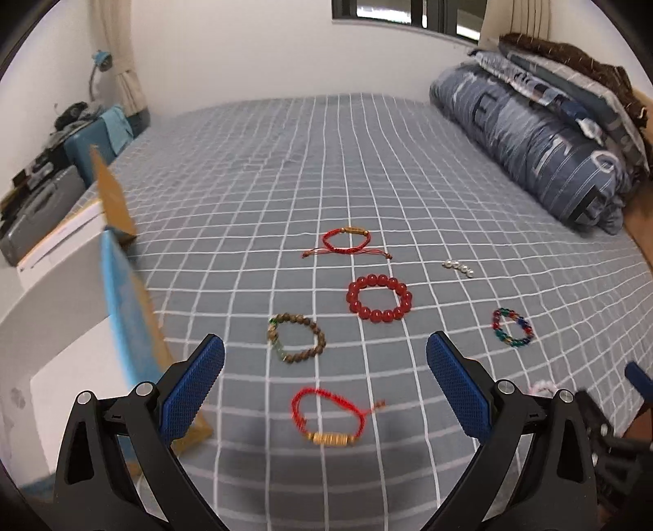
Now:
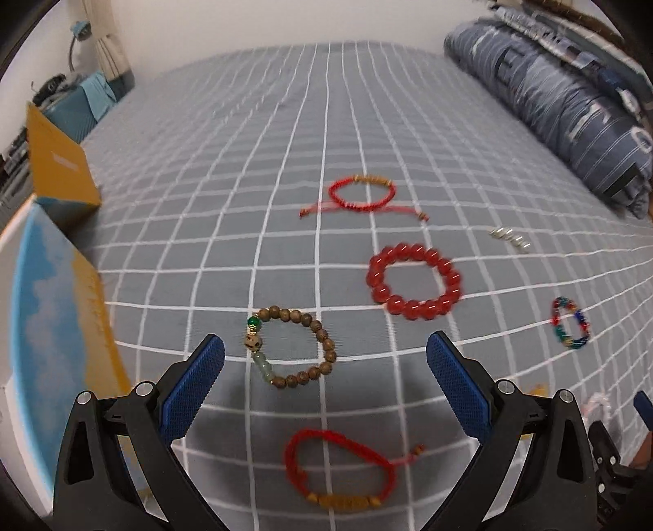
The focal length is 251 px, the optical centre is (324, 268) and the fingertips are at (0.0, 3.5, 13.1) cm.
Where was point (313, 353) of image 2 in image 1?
[311, 341]
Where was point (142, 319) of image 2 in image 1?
[189, 322]
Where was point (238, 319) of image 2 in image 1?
[262, 321]
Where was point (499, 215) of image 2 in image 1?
[453, 251]
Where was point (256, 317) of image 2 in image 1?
[274, 319]
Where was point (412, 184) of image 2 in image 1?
[383, 233]
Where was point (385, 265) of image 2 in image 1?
[359, 289]
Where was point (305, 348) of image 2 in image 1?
[306, 338]
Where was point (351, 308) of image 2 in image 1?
[335, 315]
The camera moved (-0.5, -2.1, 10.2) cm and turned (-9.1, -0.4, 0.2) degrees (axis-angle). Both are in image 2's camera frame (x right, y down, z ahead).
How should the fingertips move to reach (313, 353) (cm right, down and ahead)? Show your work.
In image 1: (311, 341)
Lens distortion: small
Without the rotation = (311, 341) rotated by (9.1, 0.4, -0.2) degrees = (313, 299)
Shift in y = 299 - 353 = -54 px
Pixels from centre = 299 - 268 = 31 px
Depth = (focal length * move down - pixels from centre * move ahead) / shift = (251 * (-2.1) - 31 * 10.2) / (-54) = (-527.1 - 316.2) / (-54) = -843.3 / (-54) = 15.6 cm
Right of the camera: about -0.7 cm
Down from the camera: about 5.5 cm
Offset = (right, down, depth) - fingertips = (-0.7, 5.5, 15.6) - (0.0, 3.5, 13.1) = (-0.7, 2.0, 2.5) cm
Would the fingertips close on that exact spot? no
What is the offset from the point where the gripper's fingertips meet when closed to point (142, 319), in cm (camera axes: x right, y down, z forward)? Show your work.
In image 1: (189, 322)
Lens distortion: too large to triangulate
Estimated depth: about 16.8 cm
Right of the camera: about -15.4 cm
Down from the camera: about 4.3 cm
Offset = (right, down, depth) - fingertips = (-15.4, 4.3, 16.8) - (0.0, 3.5, 13.1) = (-15.4, 0.8, 3.7) cm
Would the fingertips close on that exact spot? no
